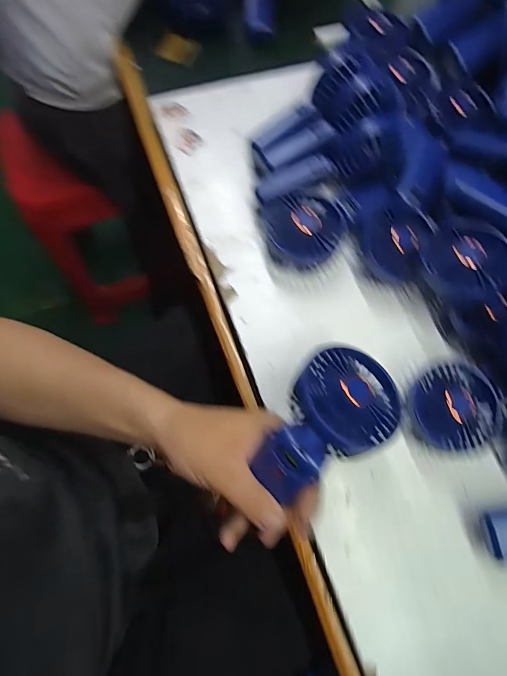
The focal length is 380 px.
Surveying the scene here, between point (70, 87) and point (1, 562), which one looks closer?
point (1, 562)

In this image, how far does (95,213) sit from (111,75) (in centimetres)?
33.2

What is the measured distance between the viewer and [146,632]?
40.9 cm

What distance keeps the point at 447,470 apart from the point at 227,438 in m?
0.222

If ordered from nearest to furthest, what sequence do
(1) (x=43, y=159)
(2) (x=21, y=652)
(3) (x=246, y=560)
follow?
(2) (x=21, y=652) < (3) (x=246, y=560) < (1) (x=43, y=159)

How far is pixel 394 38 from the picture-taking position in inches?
19.70

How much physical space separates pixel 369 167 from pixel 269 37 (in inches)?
12.50

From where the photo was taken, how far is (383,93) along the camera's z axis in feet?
1.329

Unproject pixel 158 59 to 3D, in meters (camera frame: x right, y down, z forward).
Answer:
(-0.135, -0.416, 0.593)

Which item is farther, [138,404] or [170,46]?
[170,46]

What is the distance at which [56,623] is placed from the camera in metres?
0.326

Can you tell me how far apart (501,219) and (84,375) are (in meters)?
0.405

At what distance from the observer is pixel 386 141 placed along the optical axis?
0.395m

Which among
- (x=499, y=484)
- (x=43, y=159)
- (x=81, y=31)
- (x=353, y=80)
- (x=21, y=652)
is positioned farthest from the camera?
(x=43, y=159)

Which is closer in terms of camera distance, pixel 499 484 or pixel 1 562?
pixel 1 562

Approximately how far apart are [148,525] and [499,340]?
1.394 feet

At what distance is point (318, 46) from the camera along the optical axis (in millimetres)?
570

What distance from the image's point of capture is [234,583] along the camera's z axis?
1.429 feet

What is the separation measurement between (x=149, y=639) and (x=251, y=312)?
35.2 cm

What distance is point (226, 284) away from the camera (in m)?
0.422

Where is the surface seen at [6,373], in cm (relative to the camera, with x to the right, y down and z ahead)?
(-20.3, 3.0, 35.2)

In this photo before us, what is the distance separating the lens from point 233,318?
0.408 m

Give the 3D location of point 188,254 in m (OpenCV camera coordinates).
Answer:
(-0.072, -0.099, 0.464)
